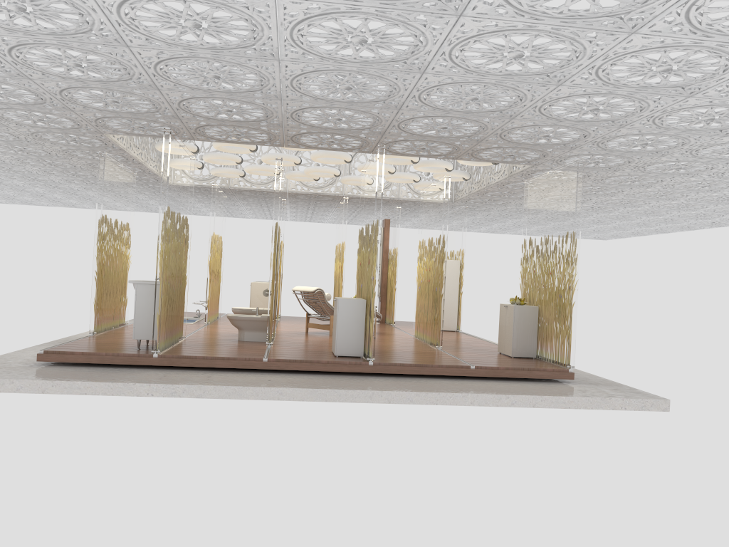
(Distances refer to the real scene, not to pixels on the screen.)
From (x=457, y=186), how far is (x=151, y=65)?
9.16m

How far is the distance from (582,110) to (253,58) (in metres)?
3.31

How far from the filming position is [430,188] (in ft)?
34.3

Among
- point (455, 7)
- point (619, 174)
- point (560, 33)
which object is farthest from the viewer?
point (619, 174)

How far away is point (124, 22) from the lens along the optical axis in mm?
4673

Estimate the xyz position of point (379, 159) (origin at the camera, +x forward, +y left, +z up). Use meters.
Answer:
(7.92, -0.19, 1.43)

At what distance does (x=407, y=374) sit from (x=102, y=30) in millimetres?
4978

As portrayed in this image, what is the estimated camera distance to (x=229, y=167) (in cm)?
1363

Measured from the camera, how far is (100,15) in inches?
180

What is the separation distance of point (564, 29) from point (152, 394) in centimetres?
495

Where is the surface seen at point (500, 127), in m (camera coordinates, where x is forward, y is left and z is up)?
(7.21, -1.56, 1.66)

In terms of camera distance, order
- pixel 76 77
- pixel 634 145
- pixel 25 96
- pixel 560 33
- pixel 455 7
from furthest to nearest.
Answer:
pixel 634 145 → pixel 25 96 → pixel 76 77 → pixel 560 33 → pixel 455 7

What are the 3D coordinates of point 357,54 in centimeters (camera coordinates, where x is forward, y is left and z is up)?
(509, 5, 177)

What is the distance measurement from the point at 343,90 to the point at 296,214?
1255 centimetres

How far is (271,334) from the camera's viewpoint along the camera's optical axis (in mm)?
8894

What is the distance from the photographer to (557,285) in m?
8.26

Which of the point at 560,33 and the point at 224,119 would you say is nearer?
the point at 560,33

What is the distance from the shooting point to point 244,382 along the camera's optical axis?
263 inches

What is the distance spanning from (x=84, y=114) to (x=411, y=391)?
16.6ft

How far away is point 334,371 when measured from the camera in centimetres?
744

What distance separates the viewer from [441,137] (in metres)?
7.83

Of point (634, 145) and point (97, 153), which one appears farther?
point (97, 153)

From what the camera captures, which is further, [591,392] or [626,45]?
[591,392]
